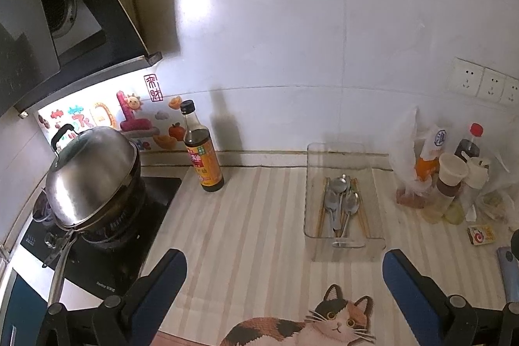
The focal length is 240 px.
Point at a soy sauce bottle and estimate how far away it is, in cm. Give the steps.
Location: (201, 150)
Endpoints: (186, 150), (212, 142)
Size in the image = √((212 − 186)² + (150 − 142)²) = 27 px
Actual size ≈ 6.1 cm
Depth = focal length × actual size ÷ size in the image = 240 × 6.1 ÷ 27 = 54.2 cm
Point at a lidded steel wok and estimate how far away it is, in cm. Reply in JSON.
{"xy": [90, 177], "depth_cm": 38.5}
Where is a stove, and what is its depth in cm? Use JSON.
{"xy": [117, 259], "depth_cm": 45.7}
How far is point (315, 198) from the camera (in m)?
0.57
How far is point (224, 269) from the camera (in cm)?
45.2
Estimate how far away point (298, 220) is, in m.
0.53
